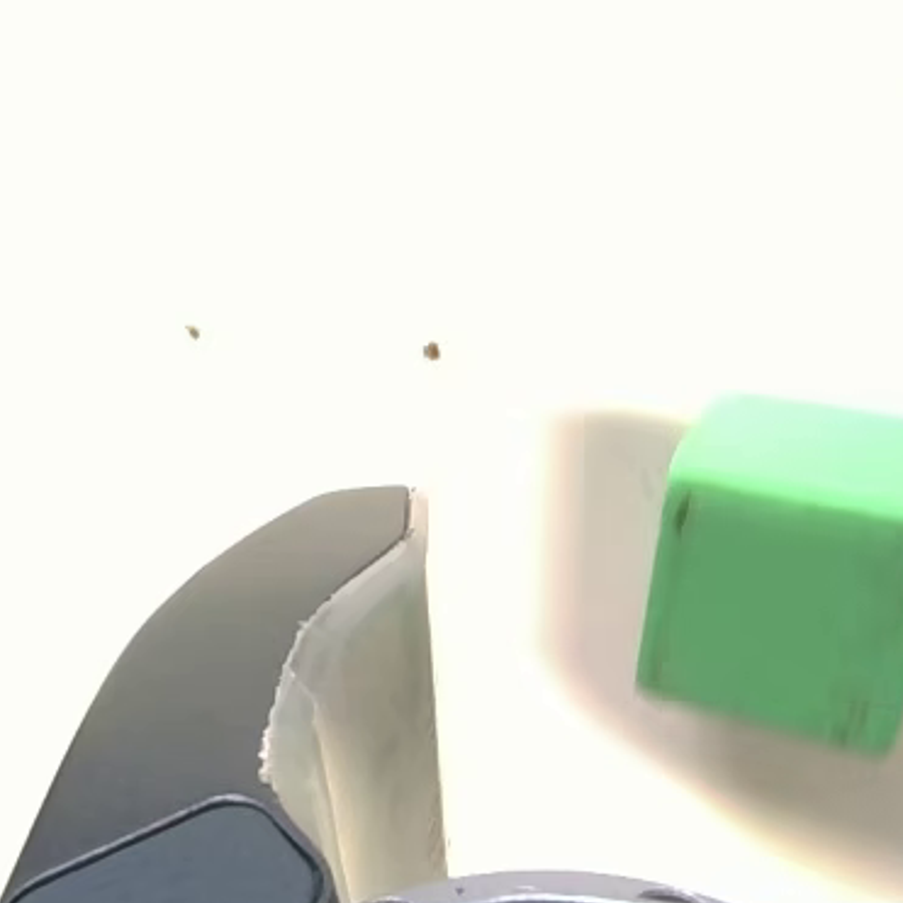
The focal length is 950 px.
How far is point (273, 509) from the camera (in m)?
0.221
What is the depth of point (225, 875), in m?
0.068
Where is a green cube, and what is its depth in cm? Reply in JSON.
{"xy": [814, 522], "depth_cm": 13.0}
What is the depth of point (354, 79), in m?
0.166
